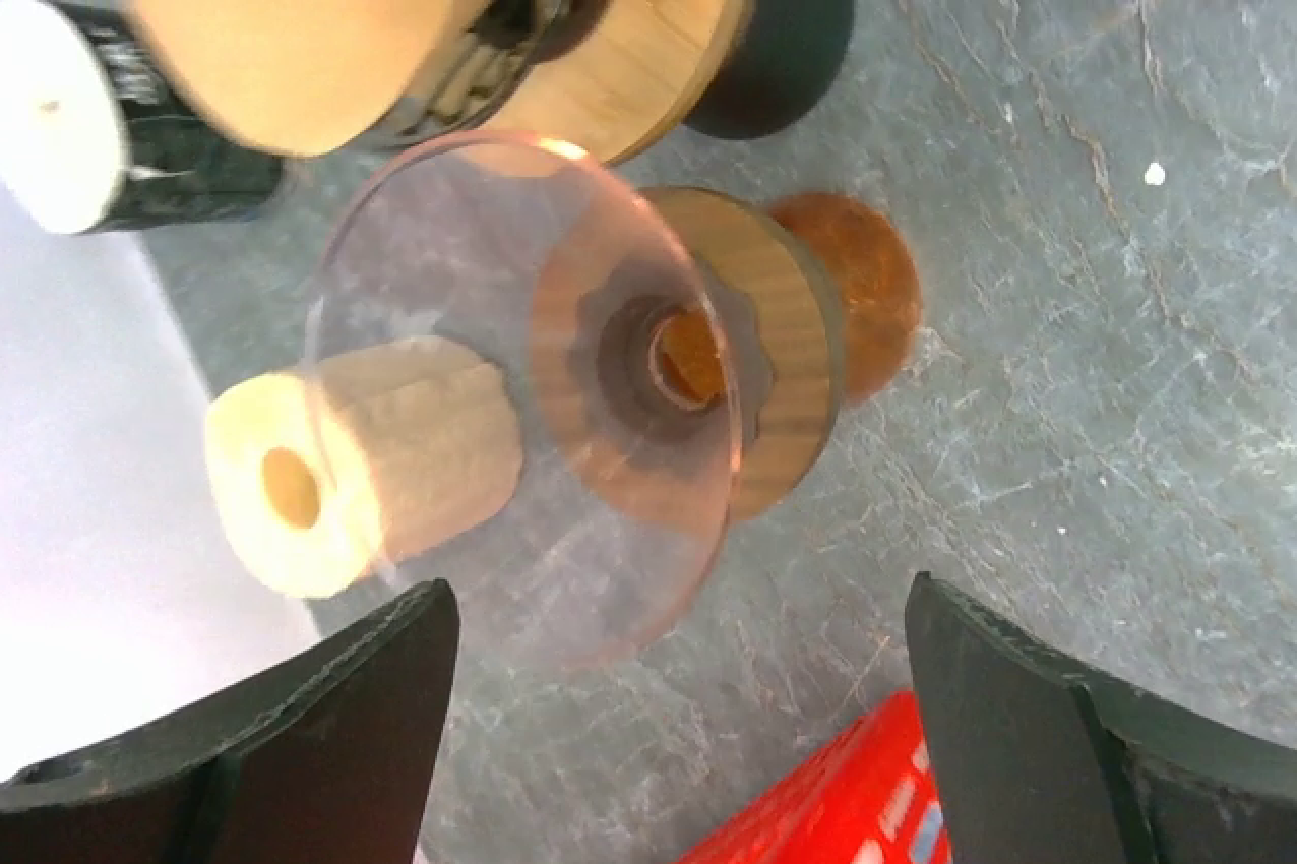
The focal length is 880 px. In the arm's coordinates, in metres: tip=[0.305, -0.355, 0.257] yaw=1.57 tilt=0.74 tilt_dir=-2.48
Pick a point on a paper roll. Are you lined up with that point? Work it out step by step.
Paper roll: at (364, 456)
Going straight down, the gripper lands at: (985, 370)
Offset right in the image ≈ -0.105 m
Offset up in the image ≈ 0.004 m
Image right, in the arm's axes = (cos(yaw), sin(yaw)) = (cos(1.57), sin(1.57)) = (0.001, 1.000)
Image up, in the arm's axes = (-sin(yaw), cos(yaw)) = (-1.000, 0.001)
Move = offset right · image right + offset up · image up = -0.105 · (0.001, 1.000) + 0.004 · (-1.000, 0.001) = (-0.004, -0.105) m
Target = tip + move = (0.305, -0.355) + (-0.004, -0.105) = (0.301, -0.460) m
Length of the move = √((-0.004)² + (-0.105)²) = 0.105 m
Lined up (within 0.02 m)? 0.105 ≥ 0.02, so no
